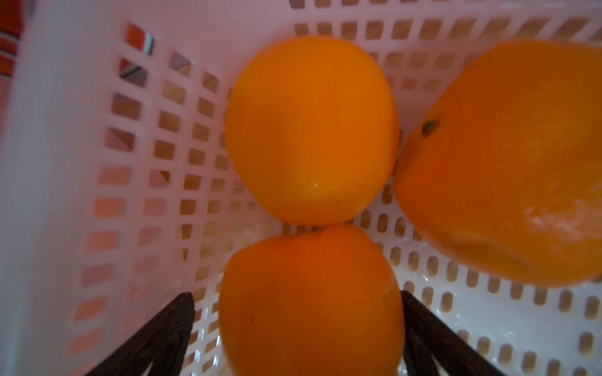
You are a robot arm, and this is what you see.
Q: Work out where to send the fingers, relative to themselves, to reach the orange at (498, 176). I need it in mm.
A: right 54 mm; up 64 mm; back 11 mm
